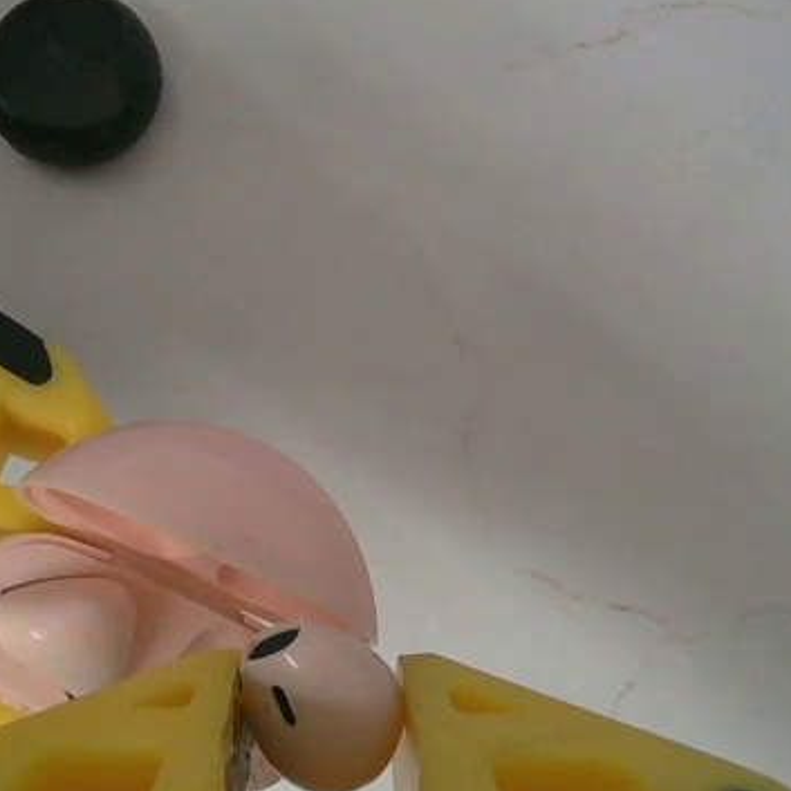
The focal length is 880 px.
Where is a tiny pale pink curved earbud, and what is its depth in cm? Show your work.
Location: (323, 711)
Endpoints: (258, 637), (380, 772)
Span in pixels = sqrt((380 - 258)^2 + (772 - 637)^2) = 182 px
Physical span: about 1.7 cm
Distance = focal length * physical span / span in pixels = 880 * 1.7 / 182 = 8.2 cm
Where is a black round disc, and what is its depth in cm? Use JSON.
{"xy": [70, 77], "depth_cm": 23.2}
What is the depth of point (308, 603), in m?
0.102
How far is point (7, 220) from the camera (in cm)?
24.7
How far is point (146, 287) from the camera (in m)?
0.242
